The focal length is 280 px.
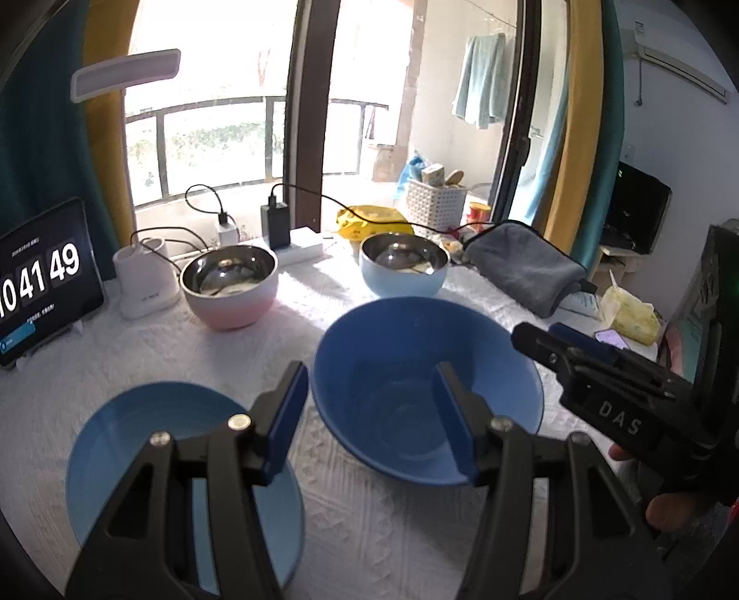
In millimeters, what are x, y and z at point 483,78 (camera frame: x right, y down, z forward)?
(695, -1317, 1205)

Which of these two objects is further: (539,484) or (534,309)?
(534,309)

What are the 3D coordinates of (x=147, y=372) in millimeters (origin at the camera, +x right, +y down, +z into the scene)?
(-240, 81, 231)

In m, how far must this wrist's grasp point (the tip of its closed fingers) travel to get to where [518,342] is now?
0.10

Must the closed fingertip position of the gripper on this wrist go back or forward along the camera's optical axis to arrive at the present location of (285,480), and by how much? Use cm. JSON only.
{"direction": "forward", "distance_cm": 2.2}

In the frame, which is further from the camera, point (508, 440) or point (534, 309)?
point (534, 309)

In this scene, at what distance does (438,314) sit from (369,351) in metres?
0.07

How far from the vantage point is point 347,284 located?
1.345ft

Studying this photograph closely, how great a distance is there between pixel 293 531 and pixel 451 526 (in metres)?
0.12

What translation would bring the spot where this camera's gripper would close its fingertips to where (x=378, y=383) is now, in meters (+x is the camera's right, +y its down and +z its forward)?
(0.010, 0.043, 0.118)

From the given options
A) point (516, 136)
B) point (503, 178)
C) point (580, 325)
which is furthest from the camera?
point (503, 178)

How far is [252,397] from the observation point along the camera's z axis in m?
0.24

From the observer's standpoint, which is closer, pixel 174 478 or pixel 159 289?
pixel 174 478

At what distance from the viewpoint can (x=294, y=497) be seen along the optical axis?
0.14m

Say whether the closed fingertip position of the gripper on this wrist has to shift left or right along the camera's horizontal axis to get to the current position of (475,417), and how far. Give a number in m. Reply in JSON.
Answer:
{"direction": "right", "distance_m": 0.035}

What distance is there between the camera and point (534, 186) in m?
1.07

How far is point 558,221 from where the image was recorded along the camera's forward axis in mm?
879

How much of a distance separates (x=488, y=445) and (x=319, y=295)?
33.1cm

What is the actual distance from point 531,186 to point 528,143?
1.108 ft

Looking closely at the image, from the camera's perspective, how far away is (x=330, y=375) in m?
0.19

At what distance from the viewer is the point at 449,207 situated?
0.52 metres

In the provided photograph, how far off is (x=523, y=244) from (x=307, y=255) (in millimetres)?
395

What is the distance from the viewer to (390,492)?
18.1 centimetres

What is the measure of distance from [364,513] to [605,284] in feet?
4.86

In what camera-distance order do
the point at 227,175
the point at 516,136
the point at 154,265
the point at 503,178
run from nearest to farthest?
the point at 154,265 → the point at 227,175 → the point at 516,136 → the point at 503,178

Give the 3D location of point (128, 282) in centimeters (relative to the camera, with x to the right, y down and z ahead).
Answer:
(-34.1, -2.3, 29.6)

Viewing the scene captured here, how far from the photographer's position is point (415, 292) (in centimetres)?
33.3
